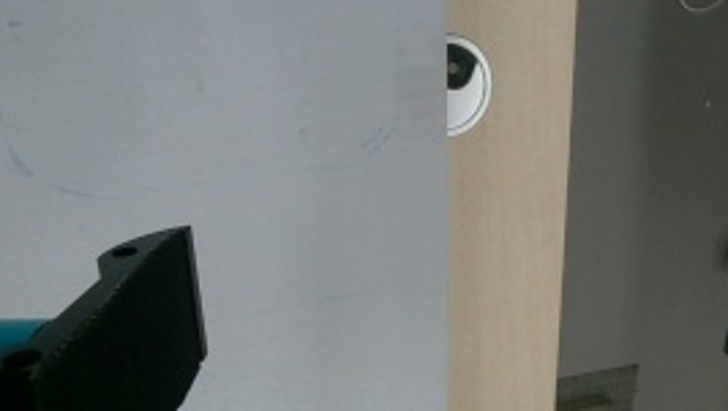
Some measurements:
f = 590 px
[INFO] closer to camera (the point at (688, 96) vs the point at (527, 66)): point at (527, 66)
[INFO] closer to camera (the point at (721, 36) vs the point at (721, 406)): point at (721, 36)
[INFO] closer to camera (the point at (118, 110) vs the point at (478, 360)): point at (118, 110)
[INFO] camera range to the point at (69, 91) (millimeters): 260
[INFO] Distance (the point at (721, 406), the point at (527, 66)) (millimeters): 1476
